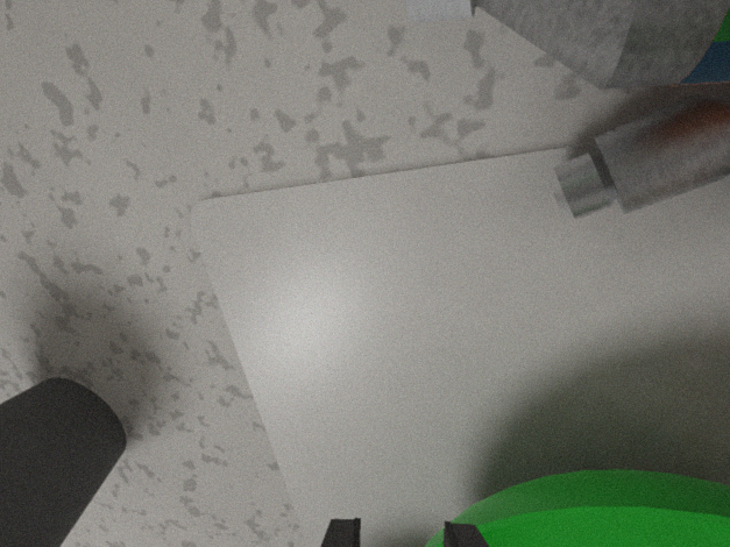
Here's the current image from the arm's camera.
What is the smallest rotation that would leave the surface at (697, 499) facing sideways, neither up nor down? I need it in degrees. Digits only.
19
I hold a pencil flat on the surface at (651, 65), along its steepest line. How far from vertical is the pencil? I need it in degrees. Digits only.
32
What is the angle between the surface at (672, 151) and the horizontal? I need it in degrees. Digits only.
17
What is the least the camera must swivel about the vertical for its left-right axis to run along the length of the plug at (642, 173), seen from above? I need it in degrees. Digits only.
30
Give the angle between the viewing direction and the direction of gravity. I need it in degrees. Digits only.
31
